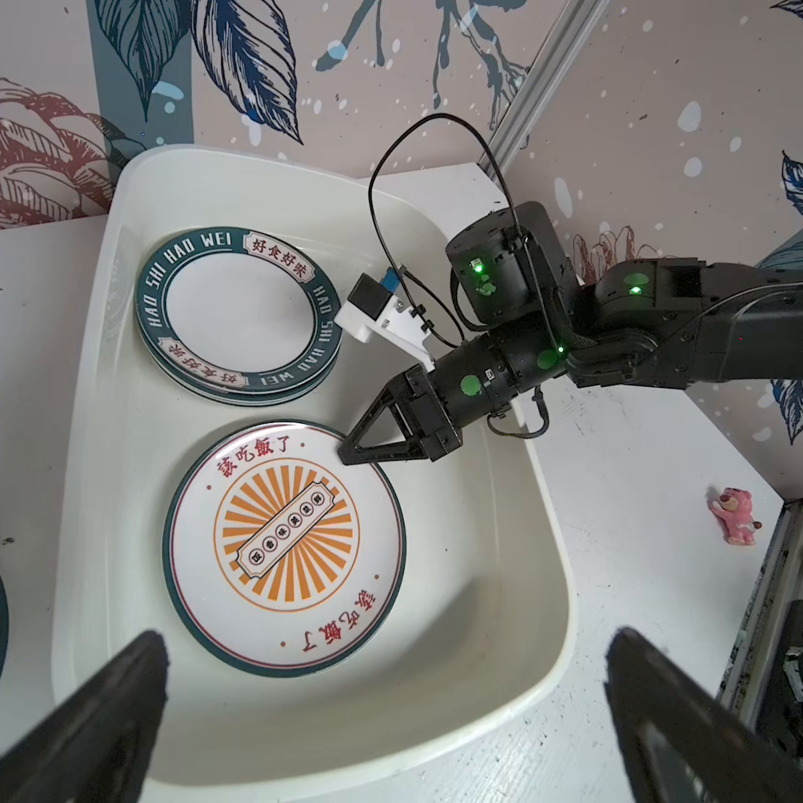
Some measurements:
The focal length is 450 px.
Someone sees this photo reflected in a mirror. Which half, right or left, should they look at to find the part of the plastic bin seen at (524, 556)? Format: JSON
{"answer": "left"}
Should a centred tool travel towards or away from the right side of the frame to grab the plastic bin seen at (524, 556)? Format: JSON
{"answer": "towards"}
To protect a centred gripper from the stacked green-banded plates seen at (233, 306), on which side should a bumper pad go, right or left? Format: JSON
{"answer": "left"}
